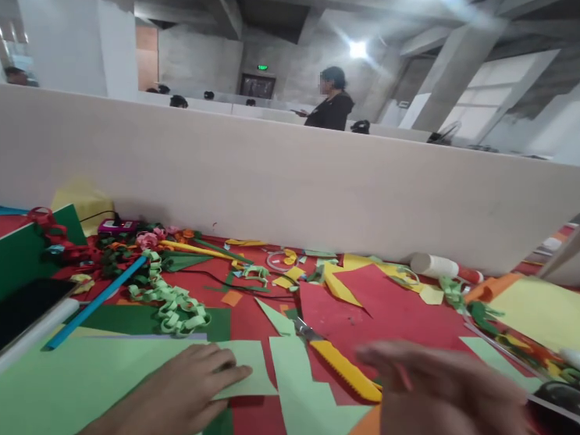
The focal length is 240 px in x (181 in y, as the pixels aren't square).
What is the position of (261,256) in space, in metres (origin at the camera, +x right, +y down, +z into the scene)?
(-0.077, 0.127, 0.628)

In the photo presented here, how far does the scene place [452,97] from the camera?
4191mm

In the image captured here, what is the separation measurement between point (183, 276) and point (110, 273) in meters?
0.140

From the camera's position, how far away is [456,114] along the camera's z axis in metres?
4.475

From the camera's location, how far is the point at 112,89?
1.401m

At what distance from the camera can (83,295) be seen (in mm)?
409

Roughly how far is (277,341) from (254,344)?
0.127 feet

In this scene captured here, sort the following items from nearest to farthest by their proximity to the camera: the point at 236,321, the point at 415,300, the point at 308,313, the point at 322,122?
the point at 236,321, the point at 308,313, the point at 415,300, the point at 322,122

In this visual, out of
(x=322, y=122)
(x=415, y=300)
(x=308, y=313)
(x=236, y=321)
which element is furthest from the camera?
(x=322, y=122)

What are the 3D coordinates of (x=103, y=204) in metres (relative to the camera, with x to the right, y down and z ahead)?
(-0.488, -0.043, 0.567)

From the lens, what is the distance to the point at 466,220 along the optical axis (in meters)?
0.692

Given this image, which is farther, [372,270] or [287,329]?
[372,270]

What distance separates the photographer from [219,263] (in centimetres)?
55.8

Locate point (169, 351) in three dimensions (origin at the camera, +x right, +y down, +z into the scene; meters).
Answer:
(-0.178, 0.258, 0.353)

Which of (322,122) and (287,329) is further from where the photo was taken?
(322,122)

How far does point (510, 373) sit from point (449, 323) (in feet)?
0.360

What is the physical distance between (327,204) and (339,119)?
1.651 metres

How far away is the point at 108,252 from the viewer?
0.462m

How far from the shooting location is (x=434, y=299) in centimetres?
65.5

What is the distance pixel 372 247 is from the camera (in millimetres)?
729

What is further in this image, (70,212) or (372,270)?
(372,270)

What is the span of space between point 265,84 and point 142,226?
239.14 inches

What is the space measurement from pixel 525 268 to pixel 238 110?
3052 mm
